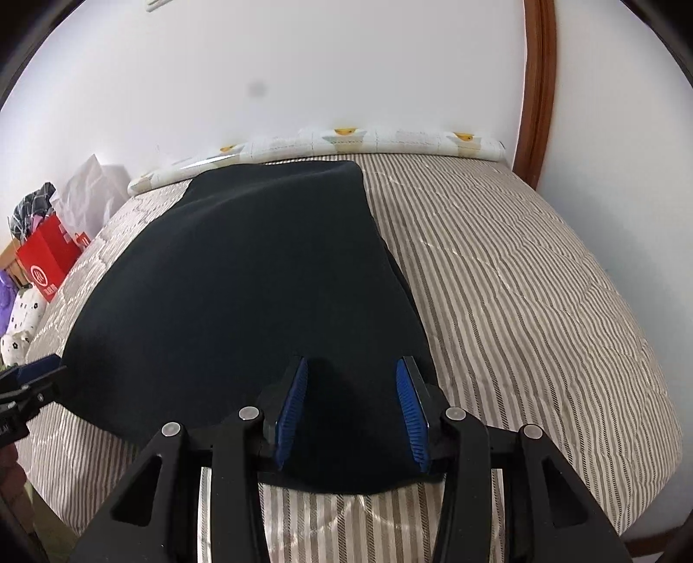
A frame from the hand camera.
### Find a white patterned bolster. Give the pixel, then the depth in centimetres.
x=347, y=143, 46.7 cm

